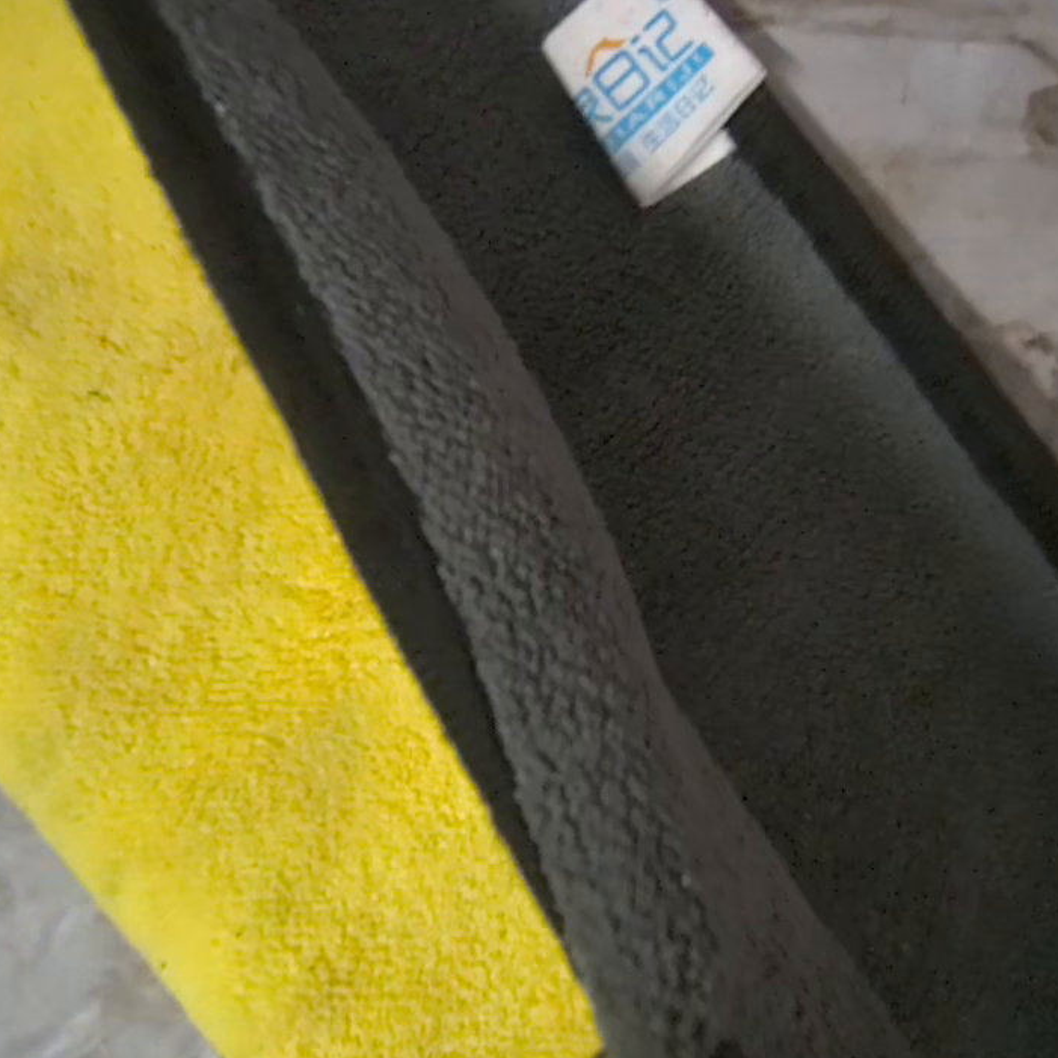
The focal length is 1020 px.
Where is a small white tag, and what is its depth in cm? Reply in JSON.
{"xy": [657, 73], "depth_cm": 15.1}
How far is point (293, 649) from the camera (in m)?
0.14
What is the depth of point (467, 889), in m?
0.14
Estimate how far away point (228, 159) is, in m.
0.10
